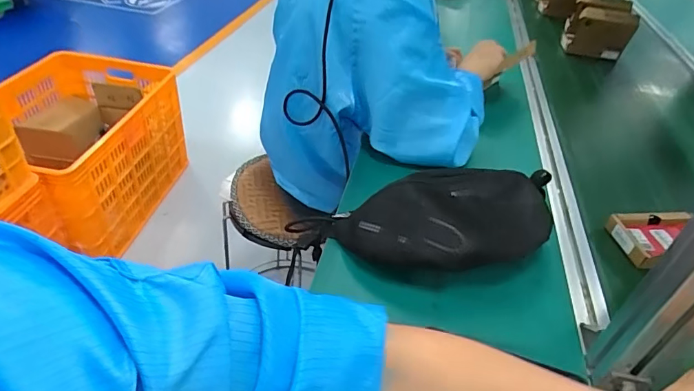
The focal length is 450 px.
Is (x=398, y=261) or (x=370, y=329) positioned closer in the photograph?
(x=370, y=329)

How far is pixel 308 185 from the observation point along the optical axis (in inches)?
33.01

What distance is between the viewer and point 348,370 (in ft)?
0.905

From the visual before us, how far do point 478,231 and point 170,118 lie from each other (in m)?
1.373

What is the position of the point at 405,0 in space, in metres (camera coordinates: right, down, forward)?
(0.077, -0.254, 0.588)

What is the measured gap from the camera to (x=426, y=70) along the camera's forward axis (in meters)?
0.645

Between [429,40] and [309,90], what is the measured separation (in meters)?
0.192

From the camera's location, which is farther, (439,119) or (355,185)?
(355,185)

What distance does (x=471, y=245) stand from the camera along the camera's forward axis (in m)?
0.525

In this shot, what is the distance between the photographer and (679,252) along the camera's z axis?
0.363 m

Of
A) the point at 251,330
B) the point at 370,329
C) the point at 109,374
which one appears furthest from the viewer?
the point at 370,329

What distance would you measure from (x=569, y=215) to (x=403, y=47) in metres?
0.347

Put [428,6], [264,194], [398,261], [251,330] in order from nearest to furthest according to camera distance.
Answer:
[251,330], [398,261], [428,6], [264,194]

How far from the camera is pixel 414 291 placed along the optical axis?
51.5 cm

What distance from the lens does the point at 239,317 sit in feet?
0.817

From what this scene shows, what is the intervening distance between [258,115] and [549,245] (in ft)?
6.718

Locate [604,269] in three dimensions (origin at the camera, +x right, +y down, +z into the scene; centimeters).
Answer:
(35.7, 10.2, 62.5)

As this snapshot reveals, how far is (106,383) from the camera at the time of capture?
0.632 feet

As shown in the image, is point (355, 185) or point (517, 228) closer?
point (517, 228)

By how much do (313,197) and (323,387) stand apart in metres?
0.599

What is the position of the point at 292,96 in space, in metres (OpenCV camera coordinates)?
(-0.085, -0.157, 0.712)

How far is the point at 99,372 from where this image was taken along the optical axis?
19.1 cm

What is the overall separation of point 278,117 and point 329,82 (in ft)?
0.463
